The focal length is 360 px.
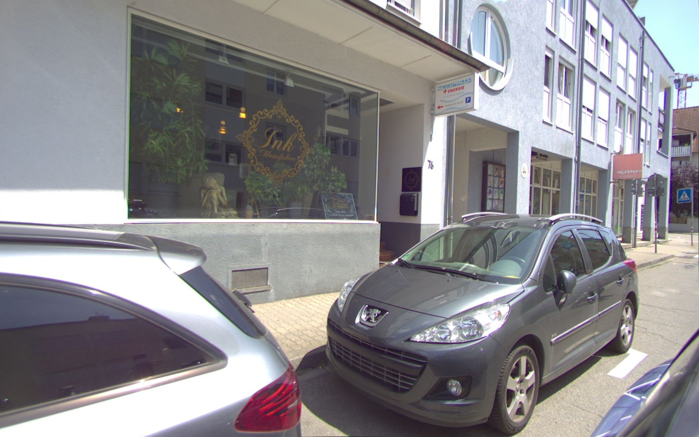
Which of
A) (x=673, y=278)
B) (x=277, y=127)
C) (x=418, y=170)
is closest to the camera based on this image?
(x=277, y=127)

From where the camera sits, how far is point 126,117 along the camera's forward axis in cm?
411

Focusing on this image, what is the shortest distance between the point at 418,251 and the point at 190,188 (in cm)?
367

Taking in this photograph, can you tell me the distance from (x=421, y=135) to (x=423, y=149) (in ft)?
0.94

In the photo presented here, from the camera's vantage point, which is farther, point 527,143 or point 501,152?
point 501,152

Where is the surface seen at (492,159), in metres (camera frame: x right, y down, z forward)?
(4.98, -1.78, 12.24)

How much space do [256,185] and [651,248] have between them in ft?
65.1

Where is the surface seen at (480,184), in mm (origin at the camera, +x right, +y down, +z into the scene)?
(4517, -964, 12063)

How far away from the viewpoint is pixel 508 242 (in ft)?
16.9

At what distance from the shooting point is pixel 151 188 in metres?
4.29

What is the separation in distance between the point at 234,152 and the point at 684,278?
12.2m

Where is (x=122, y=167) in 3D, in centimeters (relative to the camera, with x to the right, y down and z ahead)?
(-252, -51, 409)

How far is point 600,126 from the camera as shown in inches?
571

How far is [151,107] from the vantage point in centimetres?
441

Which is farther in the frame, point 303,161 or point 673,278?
point 673,278

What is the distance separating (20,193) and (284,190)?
125 inches

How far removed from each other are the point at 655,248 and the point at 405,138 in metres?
16.7

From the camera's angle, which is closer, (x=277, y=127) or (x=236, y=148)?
(x=277, y=127)

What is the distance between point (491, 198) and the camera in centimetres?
1225

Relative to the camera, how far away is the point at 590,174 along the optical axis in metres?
18.1

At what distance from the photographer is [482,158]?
12.1 meters

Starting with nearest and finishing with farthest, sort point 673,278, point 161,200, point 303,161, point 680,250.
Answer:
point 161,200
point 303,161
point 673,278
point 680,250

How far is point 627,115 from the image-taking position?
54.2 ft
